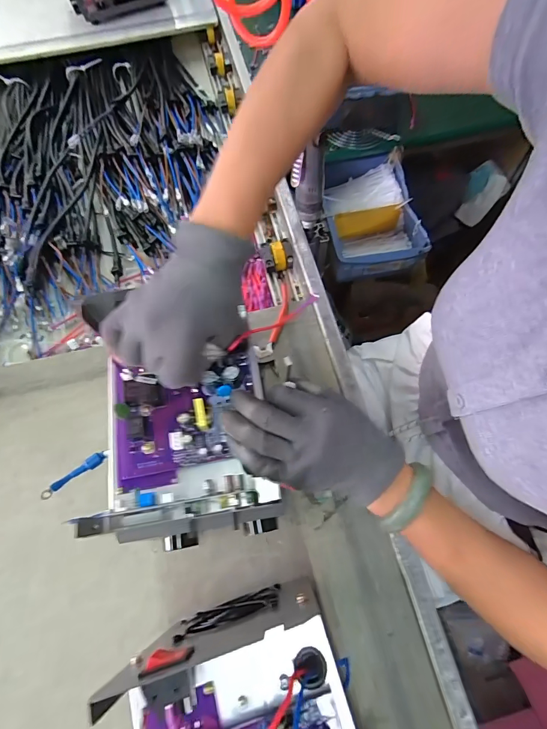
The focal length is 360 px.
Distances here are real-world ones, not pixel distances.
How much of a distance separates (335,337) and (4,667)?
53.8cm

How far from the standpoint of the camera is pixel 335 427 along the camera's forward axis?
0.995ft

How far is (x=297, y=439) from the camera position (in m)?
0.301

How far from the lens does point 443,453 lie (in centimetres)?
45.9

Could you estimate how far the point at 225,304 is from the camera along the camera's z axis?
0.288 meters

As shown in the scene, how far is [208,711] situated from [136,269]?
62.6 centimetres

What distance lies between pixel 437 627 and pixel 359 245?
599mm

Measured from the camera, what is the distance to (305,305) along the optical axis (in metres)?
0.539

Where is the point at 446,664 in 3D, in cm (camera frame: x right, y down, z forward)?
(17.7, 30.6, 36.9)

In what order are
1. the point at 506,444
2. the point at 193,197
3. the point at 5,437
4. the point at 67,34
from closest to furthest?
the point at 506,444
the point at 5,437
the point at 193,197
the point at 67,34

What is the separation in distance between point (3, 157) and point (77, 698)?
89.9 centimetres

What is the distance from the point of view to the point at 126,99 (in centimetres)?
81.0

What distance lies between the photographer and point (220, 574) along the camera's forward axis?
414 mm

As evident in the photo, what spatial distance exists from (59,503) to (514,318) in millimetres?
509

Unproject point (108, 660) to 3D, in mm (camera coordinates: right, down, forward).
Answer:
(-175, 315, 385)

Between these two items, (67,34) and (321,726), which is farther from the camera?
(67,34)

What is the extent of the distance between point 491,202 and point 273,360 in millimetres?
785

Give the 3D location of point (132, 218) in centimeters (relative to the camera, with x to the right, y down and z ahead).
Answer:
(-26.3, -27.2, 67.7)

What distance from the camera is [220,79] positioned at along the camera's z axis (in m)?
0.840

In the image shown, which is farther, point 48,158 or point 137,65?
point 137,65

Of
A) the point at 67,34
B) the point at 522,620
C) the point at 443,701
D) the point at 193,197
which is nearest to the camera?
the point at 522,620

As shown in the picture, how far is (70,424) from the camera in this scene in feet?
1.607

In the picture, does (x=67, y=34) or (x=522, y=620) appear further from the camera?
(x=67, y=34)
